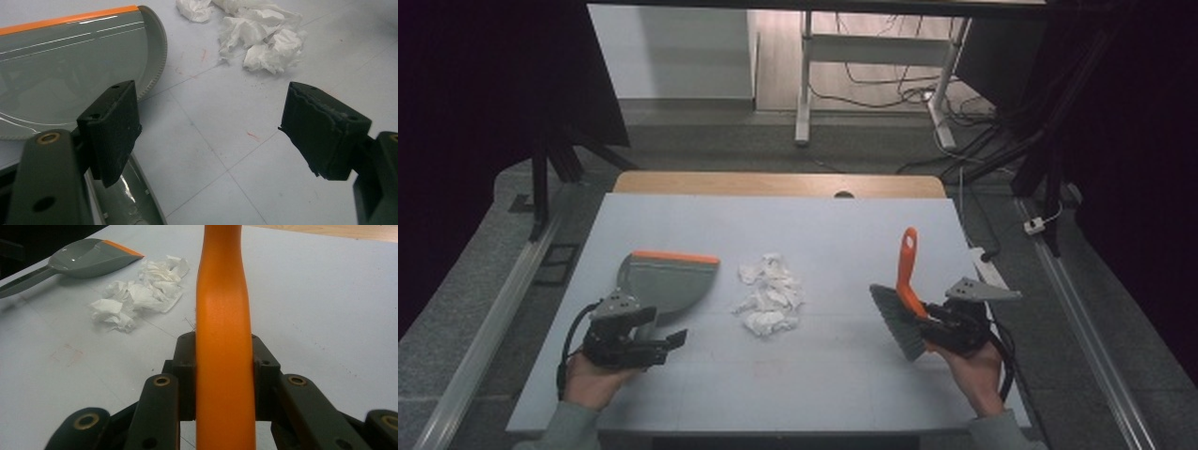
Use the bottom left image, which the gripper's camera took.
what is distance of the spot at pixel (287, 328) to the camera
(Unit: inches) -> 8.9
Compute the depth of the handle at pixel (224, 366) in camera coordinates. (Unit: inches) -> 3.0
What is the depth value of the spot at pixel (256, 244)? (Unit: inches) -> 14.1
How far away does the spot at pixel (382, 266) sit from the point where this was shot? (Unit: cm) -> 26.0
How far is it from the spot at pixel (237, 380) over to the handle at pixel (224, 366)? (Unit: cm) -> 0.7
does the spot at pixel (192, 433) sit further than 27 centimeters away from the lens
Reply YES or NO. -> NO.
